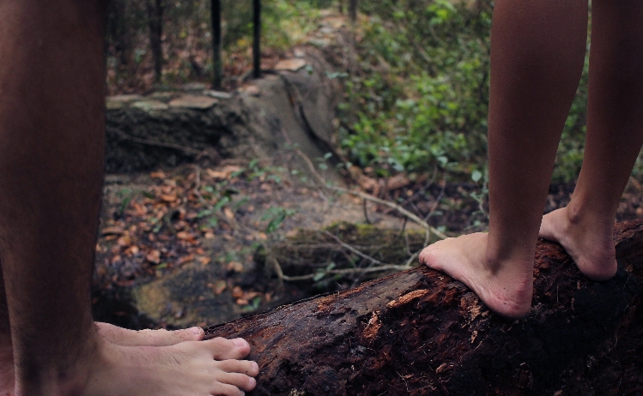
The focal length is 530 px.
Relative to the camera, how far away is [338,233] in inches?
127

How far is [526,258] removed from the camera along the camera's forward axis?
1.32 m

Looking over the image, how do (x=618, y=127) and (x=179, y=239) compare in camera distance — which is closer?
(x=618, y=127)

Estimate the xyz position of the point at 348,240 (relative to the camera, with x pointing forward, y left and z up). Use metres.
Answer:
(3.19, -0.16, -0.26)

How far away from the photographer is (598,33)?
1372 mm

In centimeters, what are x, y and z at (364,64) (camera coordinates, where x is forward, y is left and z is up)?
(702, -57, 176)

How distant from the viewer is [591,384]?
140 centimetres

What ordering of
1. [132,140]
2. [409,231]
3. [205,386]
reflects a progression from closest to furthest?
[205,386]
[409,231]
[132,140]

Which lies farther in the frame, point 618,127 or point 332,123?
point 332,123

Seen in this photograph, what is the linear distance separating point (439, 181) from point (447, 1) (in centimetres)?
476

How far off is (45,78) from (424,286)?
1.02m

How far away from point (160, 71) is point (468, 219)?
2926 mm

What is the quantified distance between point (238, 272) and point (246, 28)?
10.0 feet

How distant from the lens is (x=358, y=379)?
4.00ft

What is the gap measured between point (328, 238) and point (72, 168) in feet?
7.89

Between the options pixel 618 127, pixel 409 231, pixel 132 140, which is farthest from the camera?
pixel 132 140

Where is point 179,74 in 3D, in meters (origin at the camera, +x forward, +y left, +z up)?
(4.92, 1.30, 1.14)

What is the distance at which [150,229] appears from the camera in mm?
3709

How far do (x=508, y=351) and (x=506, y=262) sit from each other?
8.9 inches

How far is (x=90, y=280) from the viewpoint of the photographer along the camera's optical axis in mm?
1006

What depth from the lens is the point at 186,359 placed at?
122cm

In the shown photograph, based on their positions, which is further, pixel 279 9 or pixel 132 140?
pixel 279 9

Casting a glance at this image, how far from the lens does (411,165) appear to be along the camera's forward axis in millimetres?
4979
